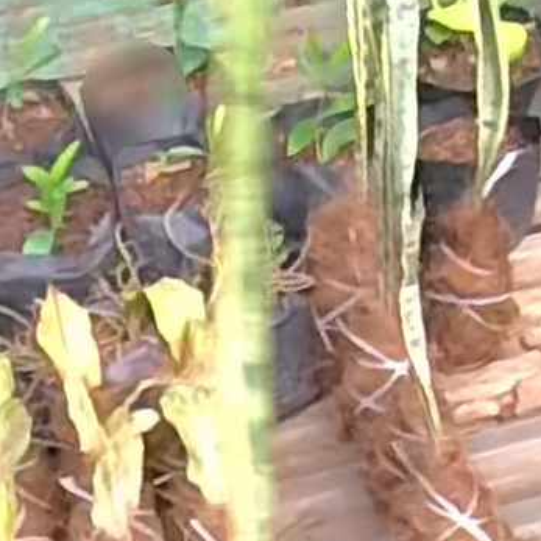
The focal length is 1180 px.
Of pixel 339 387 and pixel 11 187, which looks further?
pixel 11 187

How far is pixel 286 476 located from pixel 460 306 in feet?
0.690

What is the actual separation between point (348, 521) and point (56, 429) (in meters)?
0.245

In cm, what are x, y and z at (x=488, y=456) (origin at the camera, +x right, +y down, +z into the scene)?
(18.7, 15.9, 100.7)

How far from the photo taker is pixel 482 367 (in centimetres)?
106.3

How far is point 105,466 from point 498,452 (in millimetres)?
354

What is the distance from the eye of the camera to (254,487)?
44.2cm

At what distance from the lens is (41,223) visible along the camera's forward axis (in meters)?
1.091

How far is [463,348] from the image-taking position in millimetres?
1027

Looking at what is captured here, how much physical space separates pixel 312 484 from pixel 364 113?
1.013 feet

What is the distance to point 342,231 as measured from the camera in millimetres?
1009

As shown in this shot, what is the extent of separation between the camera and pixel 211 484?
2.780 feet

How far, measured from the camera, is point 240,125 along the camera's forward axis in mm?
432

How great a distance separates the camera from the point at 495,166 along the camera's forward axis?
1.019m

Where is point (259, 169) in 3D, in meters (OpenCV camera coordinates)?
(-0.004, -0.036, 0.427)

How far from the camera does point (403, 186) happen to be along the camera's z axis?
33.76 inches

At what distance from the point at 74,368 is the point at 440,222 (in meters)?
0.337

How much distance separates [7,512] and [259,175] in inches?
18.73

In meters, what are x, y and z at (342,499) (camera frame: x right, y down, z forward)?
(0.058, 0.185, 0.945)
